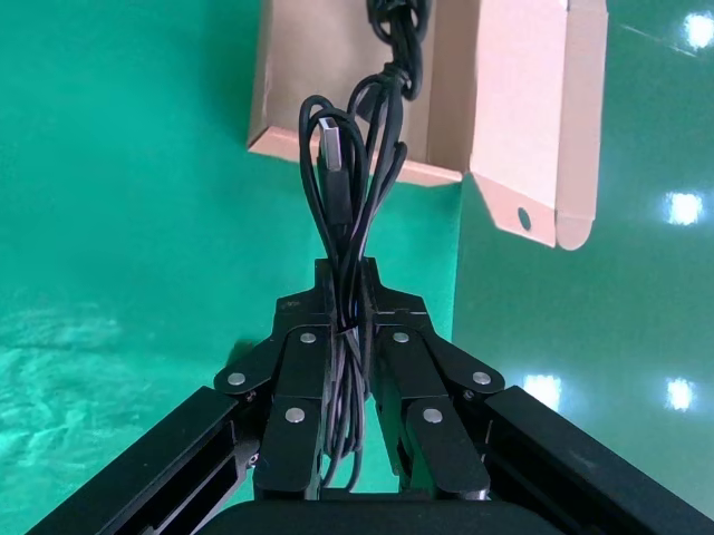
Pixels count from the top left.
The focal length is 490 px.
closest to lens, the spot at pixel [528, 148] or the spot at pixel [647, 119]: The spot at pixel [528, 148].
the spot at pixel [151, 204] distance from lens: 0.355 m.
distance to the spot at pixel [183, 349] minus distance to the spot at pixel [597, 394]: -0.214 m.
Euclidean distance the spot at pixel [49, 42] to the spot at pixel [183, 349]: 0.240 m.
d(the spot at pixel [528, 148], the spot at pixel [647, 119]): 0.212 m.
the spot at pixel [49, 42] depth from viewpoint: 0.325 m.
